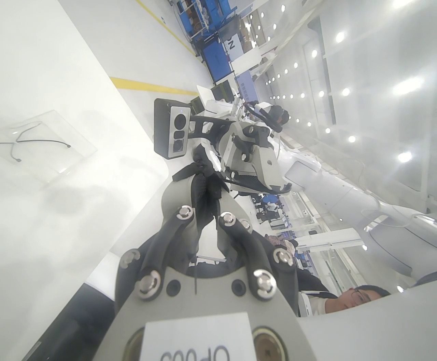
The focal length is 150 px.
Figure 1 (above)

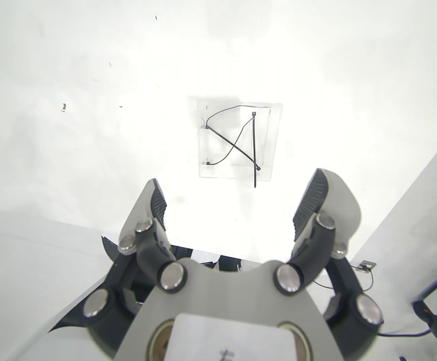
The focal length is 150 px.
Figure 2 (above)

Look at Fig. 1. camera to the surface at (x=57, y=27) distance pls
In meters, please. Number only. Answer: 0.37
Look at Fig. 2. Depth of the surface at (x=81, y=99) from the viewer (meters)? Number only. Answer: 0.20
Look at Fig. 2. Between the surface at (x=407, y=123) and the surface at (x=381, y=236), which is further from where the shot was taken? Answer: surface at (x=381, y=236)
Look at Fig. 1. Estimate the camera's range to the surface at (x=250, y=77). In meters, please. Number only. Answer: 5.38
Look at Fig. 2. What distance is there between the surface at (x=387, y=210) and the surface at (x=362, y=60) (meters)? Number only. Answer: 0.24
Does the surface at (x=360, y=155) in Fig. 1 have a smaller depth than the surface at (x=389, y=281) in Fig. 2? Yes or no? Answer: no
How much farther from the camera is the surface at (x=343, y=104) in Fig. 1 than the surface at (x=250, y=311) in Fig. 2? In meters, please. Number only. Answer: 4.12
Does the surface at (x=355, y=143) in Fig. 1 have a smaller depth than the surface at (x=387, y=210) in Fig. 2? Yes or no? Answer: no
